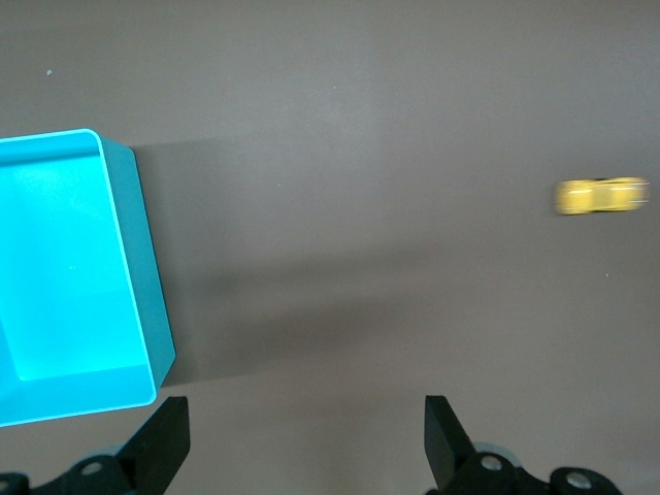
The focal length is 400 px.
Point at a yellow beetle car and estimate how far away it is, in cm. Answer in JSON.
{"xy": [579, 196], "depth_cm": 53.8}
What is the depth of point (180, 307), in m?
0.548
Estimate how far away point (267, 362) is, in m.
0.572
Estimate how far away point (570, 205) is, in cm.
54.5
